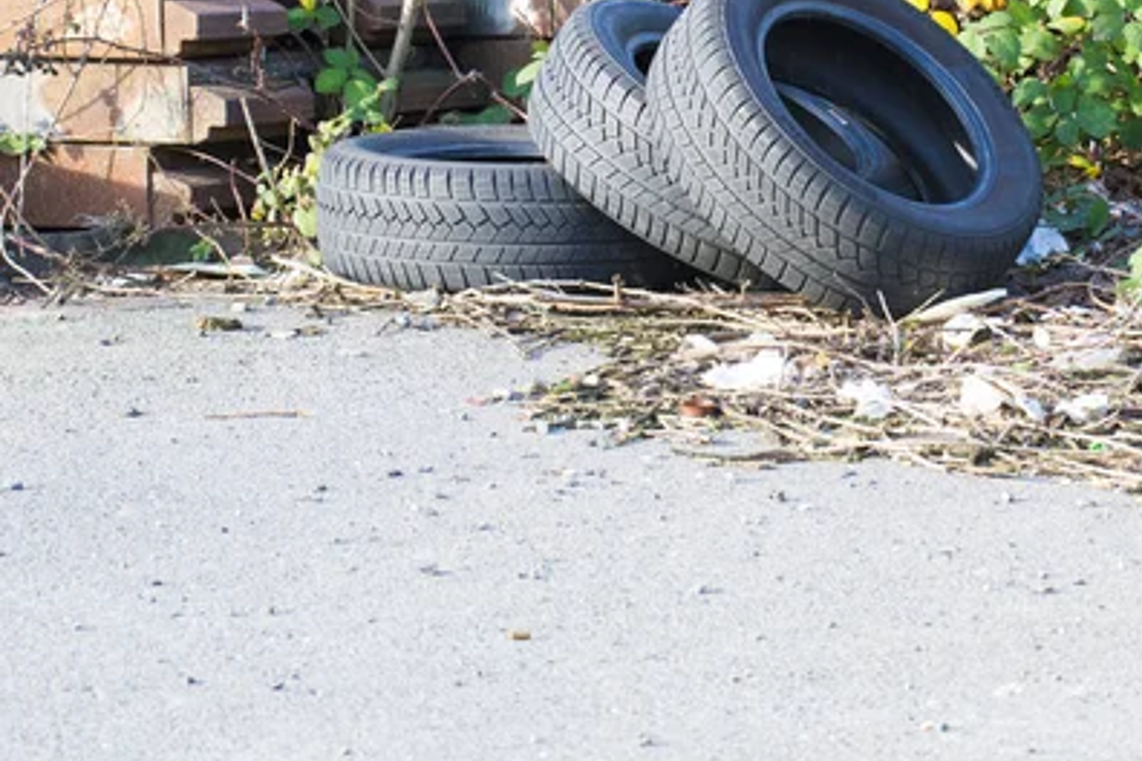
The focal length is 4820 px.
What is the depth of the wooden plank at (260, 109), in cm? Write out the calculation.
Endpoints: (189, 115), (316, 106)
True size ≈ 37.4 cm
Size in the image = √((316 − 189)² + (115 − 106)²) = 127 px
Distance = focal length × true size / size in the image = 4820 × 37.4 / 127 = 1419.4 cm
